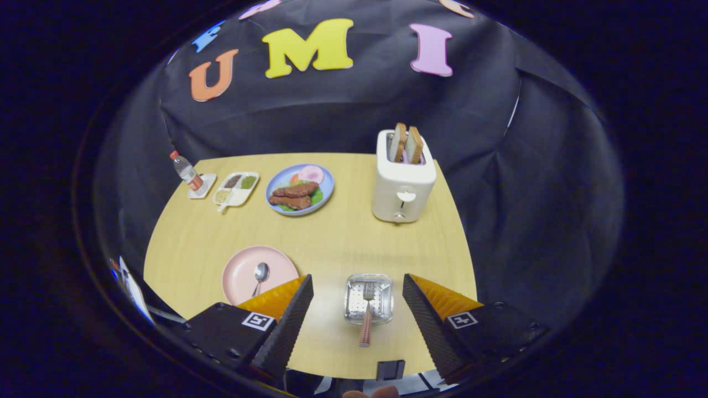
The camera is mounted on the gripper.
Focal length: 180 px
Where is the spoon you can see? The spoon is on the pink plate.
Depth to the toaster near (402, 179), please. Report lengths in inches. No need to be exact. approx. 13 inches
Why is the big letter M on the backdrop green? The letter M on the backdrop is actually yellow, not green.
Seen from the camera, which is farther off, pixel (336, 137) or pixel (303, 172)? pixel (336, 137)
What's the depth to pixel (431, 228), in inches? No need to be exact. approx. 17 inches
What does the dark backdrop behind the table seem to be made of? Dark fabric
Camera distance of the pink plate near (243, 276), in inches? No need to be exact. approx. 13 inches
